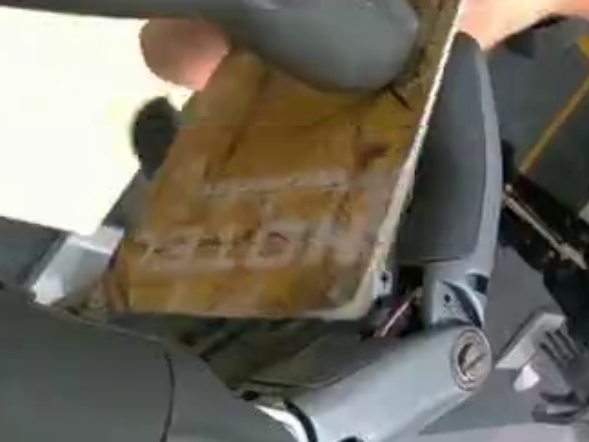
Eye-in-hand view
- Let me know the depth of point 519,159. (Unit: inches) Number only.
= 98.3
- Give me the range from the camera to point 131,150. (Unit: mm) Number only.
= 554
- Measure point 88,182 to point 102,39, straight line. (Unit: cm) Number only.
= 10.9
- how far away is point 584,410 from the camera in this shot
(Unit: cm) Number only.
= 171.4
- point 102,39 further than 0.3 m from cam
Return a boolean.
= True
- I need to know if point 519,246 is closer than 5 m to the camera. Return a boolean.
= True
